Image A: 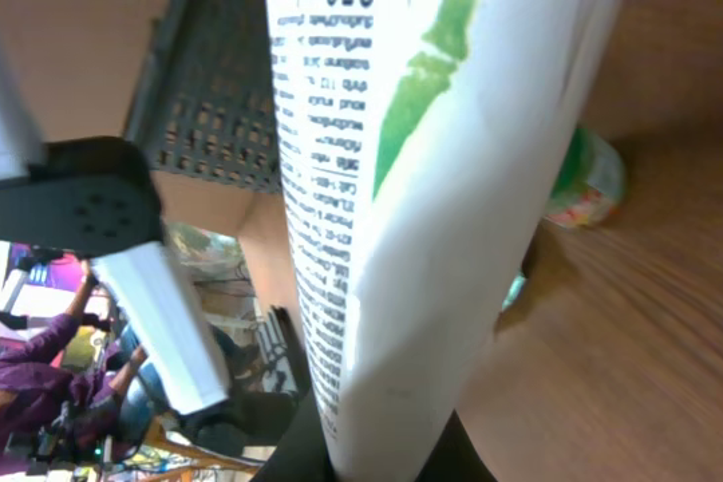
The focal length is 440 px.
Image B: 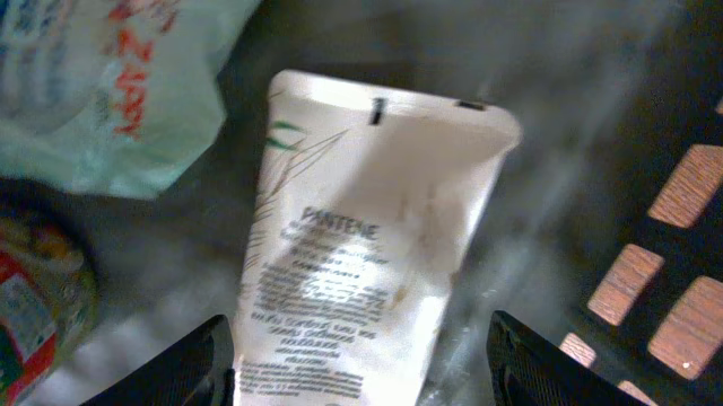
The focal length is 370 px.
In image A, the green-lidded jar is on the right.
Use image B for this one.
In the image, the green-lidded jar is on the left.
